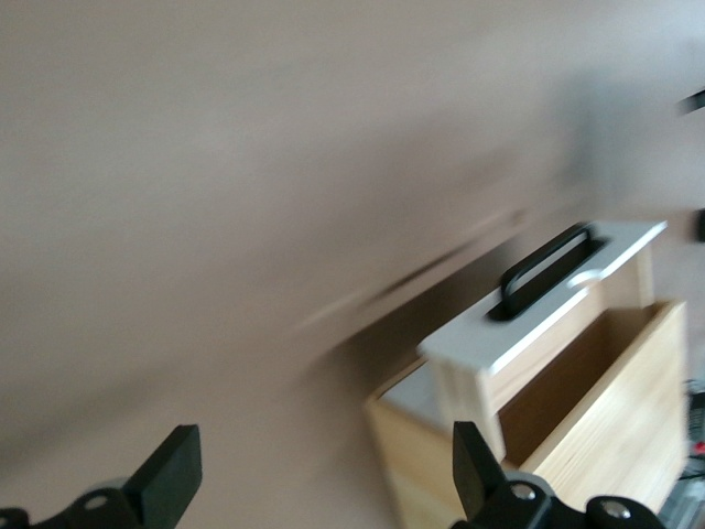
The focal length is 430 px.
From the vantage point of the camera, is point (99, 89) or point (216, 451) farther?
point (216, 451)

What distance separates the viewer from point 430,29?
0.492 metres

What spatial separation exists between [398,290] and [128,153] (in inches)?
12.31

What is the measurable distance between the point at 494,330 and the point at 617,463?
0.725 ft

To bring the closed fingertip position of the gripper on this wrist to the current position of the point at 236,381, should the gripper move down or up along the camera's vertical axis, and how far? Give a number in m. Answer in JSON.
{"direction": "down", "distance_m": 0.045}

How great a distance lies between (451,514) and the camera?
0.445m

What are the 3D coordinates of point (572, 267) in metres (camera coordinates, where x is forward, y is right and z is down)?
(0.435, 0.221, -0.002)

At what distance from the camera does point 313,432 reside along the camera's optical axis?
0.463 meters

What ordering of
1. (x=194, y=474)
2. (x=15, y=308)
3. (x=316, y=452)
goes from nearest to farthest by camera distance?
1. (x=194, y=474)
2. (x=15, y=308)
3. (x=316, y=452)

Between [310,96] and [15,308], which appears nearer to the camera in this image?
[15,308]

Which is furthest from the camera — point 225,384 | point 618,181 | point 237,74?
point 618,181

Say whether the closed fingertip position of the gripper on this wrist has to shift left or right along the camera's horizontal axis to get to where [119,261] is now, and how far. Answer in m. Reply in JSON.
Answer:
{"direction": "left", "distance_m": 0.176}

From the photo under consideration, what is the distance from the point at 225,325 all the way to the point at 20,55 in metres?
0.246

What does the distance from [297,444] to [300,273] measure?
0.184 metres

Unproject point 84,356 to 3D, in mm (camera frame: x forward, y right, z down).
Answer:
(328, -210, 67)

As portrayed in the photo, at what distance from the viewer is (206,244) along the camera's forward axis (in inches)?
14.68

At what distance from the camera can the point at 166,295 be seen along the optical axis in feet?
1.175

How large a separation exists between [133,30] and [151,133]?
7.6 cm

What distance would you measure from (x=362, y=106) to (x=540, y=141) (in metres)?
0.336

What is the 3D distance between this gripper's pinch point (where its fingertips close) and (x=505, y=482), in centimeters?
7.3

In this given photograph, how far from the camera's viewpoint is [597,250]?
1.498 ft

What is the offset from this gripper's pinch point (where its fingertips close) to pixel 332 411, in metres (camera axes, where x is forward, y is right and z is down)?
(0.311, -0.016, 0.096)

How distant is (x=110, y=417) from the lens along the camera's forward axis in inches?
13.53

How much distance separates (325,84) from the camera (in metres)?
0.422

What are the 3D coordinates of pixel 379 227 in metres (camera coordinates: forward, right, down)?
(0.483, 0.027, -0.047)

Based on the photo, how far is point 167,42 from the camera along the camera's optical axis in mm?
336

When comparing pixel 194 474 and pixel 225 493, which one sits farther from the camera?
pixel 225 493
